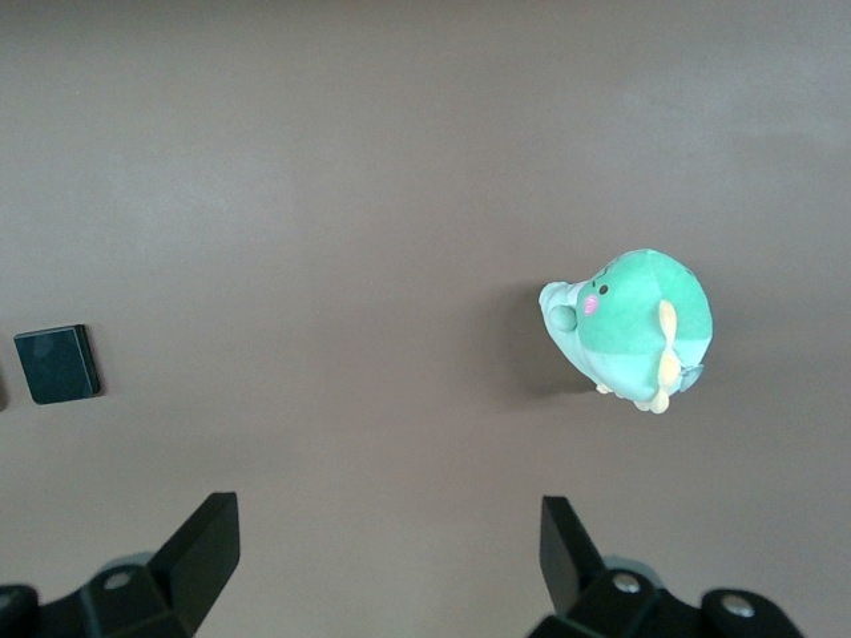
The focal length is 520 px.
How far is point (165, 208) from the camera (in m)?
0.563
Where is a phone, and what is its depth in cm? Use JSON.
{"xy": [57, 364], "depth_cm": 58.0}
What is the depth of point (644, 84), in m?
0.528
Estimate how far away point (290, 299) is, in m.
0.576
